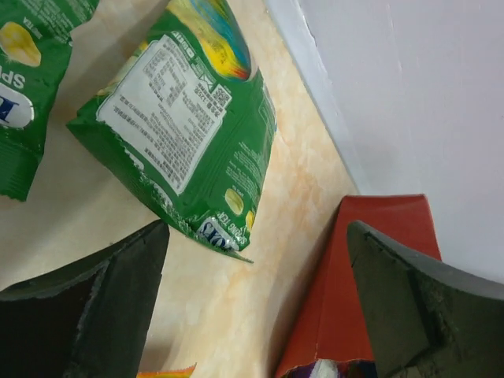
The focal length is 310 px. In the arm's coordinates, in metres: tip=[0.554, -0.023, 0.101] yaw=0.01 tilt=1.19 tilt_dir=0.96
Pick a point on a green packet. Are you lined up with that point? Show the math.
Green packet: at (181, 125)
Spot straight below the gripper: (209, 224)
Gap right in the picture ~ -0.010 m
Gap up in the picture ~ 0.053 m
Picture right, in the arm's axes = (cos(yaw), sin(yaw)) = (cos(0.01), sin(0.01)) = (1.000, 0.010)
Picture up, in the arm's axes = (-sin(yaw), cos(yaw)) = (-0.010, 1.000)
Move = gap right * picture right + gap up * picture up = -0.010 * (1.000, 0.010) + 0.053 * (-0.010, 1.000) = (-0.011, 0.053) m
New position = tip + move = (0.554, -0.023) + (-0.011, 0.053) = (0.543, 0.030) m
Length of the move = sqrt((-0.011)**2 + 0.053**2) = 0.054 m
Lined up (within 0.02 m)? 0.054 >= 0.02, so no
